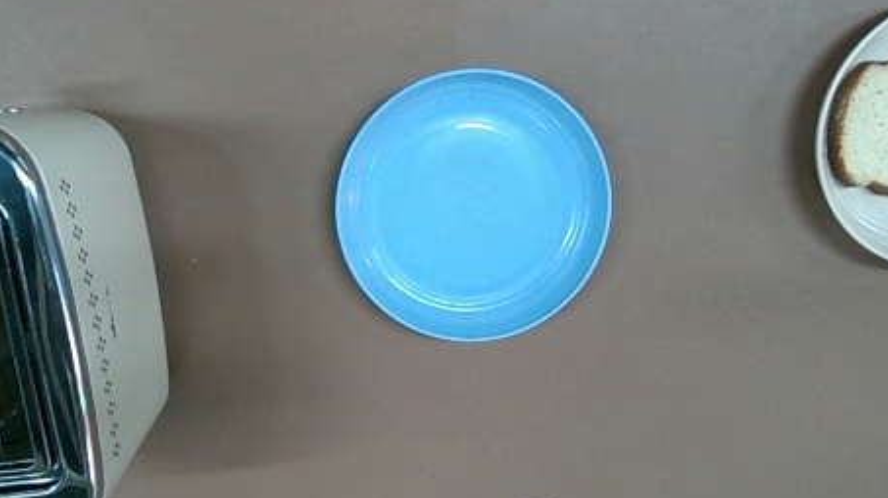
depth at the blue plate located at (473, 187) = 0.561 m
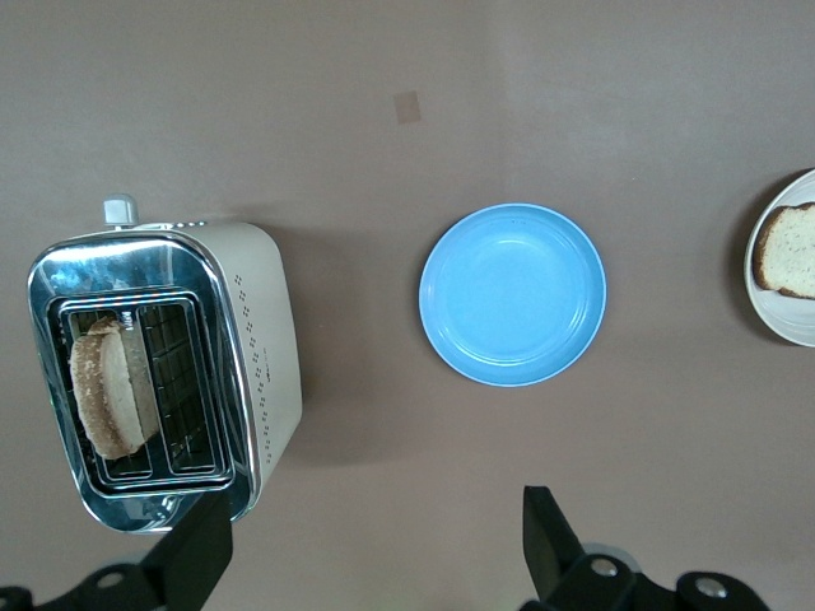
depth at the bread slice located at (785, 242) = 0.520 m
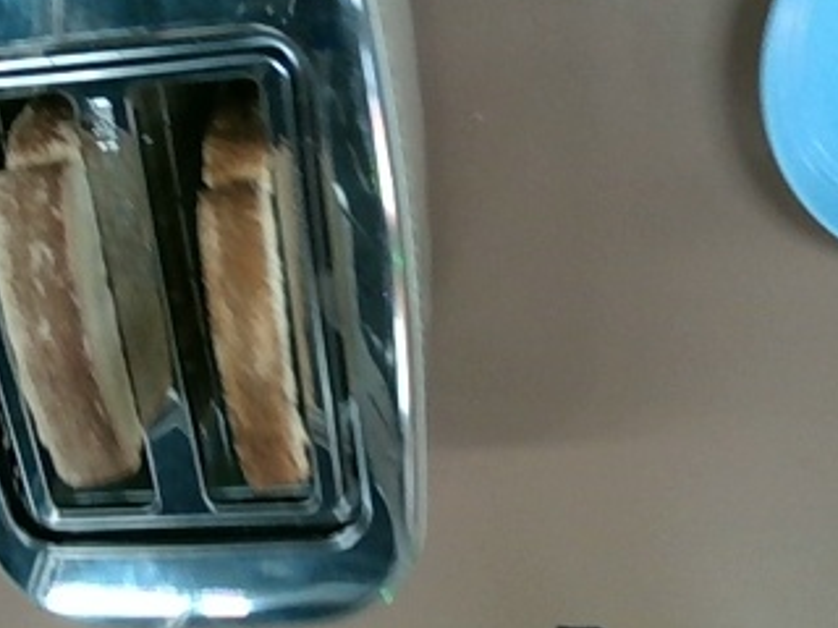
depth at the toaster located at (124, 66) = 0.266 m
